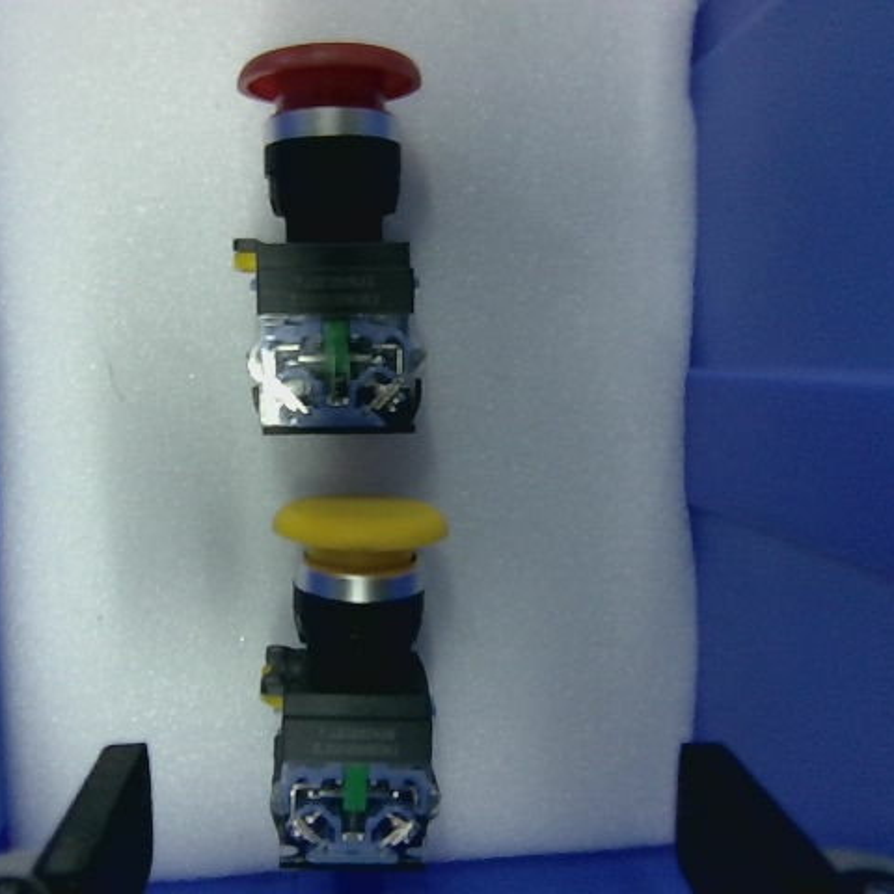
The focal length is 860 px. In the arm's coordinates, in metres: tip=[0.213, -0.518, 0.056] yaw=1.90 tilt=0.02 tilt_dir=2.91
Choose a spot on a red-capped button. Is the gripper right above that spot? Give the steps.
Red-capped button: pixel (360, 75)
Where the gripper would land: (414, 721)
Offset right in the picture ≈ -0.009 m
Offset up in the picture ≈ 0.130 m
Picture right, in the arm's axes = (cos(yaw), sin(yaw)) = (cos(1.90), sin(1.90)) = (-0.323, 0.946)
Picture up, in the arm's axes = (-sin(yaw), cos(yaw)) = (-0.946, -0.323)
Move = offset right · picture right + offset up · picture up = -0.009 · (-0.323, 0.946) + 0.130 · (-0.946, -0.323) = (-0.120, -0.051) m
New position = tip + move = (0.213, -0.518) + (-0.120, -0.051) = (0.093, -0.569) m
Length of the move = √((-0.120)² + (-0.051)²) = 0.130 m
Lined up (within 0.02 m)? 0.130 ≥ 0.02, so no
